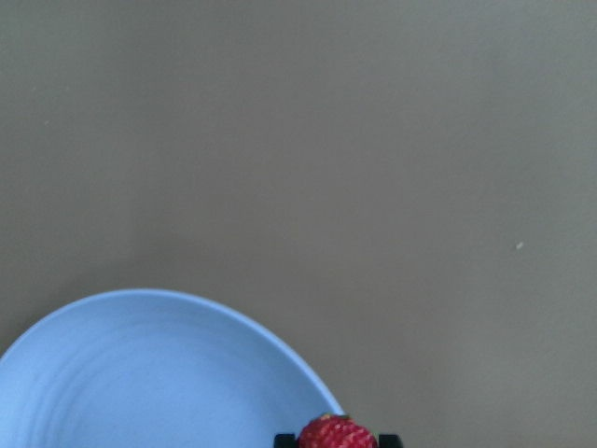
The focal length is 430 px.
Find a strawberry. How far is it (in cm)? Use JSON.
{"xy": [328, 431], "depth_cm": 14.0}
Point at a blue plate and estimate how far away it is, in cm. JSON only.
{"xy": [129, 368], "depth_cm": 24.3}
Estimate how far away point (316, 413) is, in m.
0.210
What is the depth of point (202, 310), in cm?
22.3
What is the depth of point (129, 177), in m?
0.252
